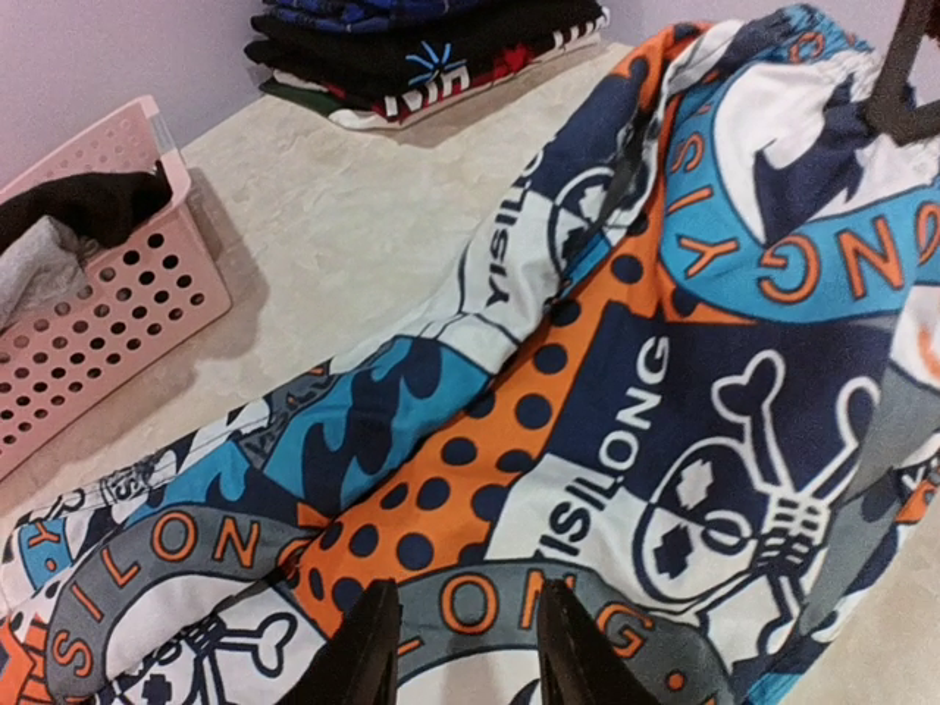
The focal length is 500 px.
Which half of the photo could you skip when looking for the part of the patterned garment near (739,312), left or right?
left
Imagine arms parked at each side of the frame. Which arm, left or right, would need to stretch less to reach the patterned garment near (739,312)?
right
